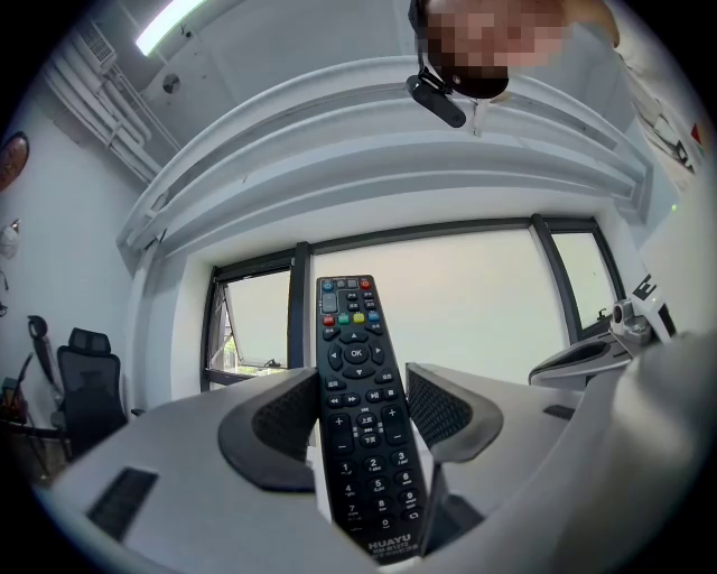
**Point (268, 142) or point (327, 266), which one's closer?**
Point (268, 142)

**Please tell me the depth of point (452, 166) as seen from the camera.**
756 mm

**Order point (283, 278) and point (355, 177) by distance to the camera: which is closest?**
Point (355, 177)

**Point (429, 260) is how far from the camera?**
980 mm

